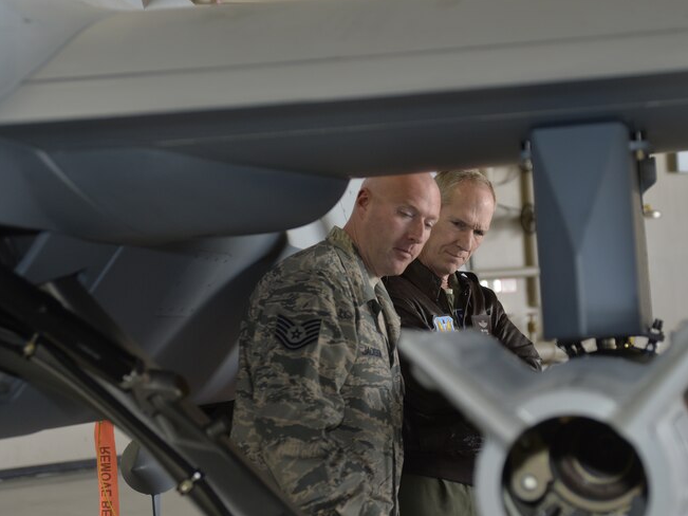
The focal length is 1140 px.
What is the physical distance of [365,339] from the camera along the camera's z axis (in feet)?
10.3

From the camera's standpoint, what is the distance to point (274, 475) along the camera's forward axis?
2.94 meters

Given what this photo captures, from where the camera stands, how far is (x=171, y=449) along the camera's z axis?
2495mm

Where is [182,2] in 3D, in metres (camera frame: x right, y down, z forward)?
(-0.70, -1.11, 4.96)

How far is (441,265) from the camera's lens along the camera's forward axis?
4.04m

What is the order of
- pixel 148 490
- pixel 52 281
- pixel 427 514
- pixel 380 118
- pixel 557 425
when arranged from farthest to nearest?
pixel 148 490 > pixel 427 514 > pixel 52 281 > pixel 380 118 > pixel 557 425

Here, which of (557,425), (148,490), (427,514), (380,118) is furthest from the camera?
(148,490)

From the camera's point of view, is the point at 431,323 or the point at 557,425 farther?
the point at 431,323

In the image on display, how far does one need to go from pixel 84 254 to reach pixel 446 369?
1.24 meters

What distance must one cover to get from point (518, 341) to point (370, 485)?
1300mm

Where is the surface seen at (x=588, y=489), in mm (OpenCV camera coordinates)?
(386, 365, 1805)

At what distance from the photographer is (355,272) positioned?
10.6ft

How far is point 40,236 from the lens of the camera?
2585mm

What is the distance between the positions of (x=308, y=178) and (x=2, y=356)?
2.72ft

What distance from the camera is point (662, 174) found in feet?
53.7

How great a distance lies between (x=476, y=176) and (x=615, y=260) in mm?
2282

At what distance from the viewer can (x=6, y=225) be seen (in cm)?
244

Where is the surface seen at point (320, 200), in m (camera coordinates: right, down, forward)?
(-0.05, -0.13, 2.57)

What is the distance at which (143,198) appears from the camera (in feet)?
7.92

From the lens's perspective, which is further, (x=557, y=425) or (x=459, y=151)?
(x=459, y=151)

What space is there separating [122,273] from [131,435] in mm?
598

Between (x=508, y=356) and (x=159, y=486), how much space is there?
12.1 ft

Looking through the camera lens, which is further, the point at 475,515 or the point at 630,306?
the point at 475,515
